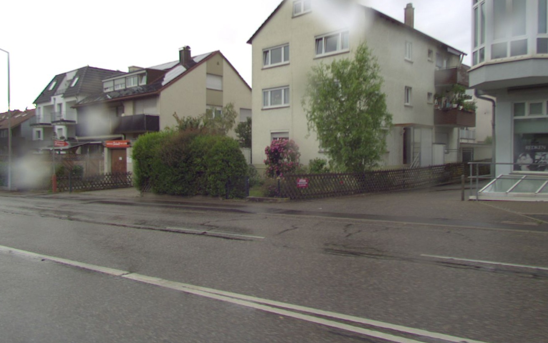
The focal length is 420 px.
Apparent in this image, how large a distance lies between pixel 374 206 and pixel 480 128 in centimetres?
3428

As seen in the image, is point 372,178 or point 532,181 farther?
point 372,178

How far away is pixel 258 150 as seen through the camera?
2848cm

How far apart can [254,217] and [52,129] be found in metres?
44.9

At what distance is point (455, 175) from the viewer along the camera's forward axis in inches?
972

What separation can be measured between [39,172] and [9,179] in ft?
5.51

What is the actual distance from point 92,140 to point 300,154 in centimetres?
2357

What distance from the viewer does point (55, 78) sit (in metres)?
51.3

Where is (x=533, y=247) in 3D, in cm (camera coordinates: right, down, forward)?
(870, 248, 1423)

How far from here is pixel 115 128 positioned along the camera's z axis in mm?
33693

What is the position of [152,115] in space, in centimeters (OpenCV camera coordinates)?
(-924, -412, 3138)

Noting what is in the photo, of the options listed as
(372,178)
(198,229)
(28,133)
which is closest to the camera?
(198,229)

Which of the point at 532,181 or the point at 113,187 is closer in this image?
the point at 532,181

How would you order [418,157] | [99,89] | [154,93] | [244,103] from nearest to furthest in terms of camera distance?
[418,157] → [154,93] → [244,103] → [99,89]

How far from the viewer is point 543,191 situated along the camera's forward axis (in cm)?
1228

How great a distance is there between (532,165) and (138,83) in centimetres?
3096

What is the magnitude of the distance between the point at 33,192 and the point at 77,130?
1771cm

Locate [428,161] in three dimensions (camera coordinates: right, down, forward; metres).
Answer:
(9.51, -0.62, 25.73)

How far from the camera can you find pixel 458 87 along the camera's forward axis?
27870 mm

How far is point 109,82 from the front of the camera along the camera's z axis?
39387mm

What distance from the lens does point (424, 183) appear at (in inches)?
863

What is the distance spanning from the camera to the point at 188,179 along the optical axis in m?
16.6

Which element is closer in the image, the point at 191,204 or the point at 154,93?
the point at 191,204
